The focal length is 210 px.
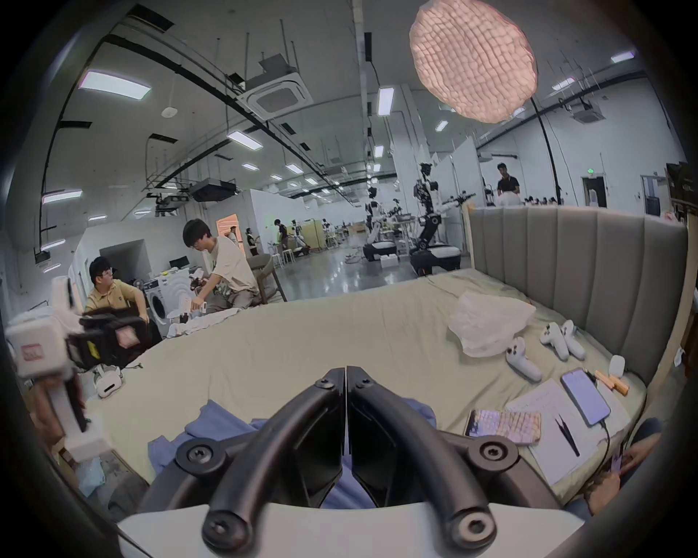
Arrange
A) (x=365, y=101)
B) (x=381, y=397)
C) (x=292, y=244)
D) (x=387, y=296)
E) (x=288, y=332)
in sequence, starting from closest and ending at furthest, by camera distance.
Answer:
1. (x=381, y=397)
2. (x=288, y=332)
3. (x=387, y=296)
4. (x=365, y=101)
5. (x=292, y=244)

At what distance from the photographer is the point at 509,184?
240.2 cm

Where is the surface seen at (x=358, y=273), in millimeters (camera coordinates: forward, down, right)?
(3693, -103, 160)

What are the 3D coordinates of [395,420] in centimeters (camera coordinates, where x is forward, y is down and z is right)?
(6.0, 4.9, 1.6)

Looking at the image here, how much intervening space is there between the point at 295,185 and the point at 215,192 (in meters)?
3.104

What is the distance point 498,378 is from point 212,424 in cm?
71.0

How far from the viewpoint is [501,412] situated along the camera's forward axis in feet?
0.897

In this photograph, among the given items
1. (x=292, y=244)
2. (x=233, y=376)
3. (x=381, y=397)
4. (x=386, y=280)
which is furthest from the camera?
(x=292, y=244)

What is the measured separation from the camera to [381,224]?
4.264m

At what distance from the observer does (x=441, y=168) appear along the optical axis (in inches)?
132.64

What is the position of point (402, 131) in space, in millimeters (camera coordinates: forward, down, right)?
(5038, -4427, 1584)

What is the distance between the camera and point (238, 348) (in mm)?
748

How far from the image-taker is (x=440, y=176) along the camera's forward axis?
3505 mm

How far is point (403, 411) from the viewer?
0.063 meters

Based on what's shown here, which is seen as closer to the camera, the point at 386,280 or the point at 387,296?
the point at 387,296

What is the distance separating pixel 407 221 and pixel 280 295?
312.2cm

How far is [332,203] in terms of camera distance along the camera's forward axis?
7.511 m

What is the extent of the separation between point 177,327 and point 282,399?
3.545 ft

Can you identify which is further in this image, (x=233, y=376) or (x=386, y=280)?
(x=386, y=280)

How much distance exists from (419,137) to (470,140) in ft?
12.554

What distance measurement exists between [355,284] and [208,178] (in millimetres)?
6168

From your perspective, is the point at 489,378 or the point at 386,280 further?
the point at 386,280

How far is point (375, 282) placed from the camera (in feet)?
9.938
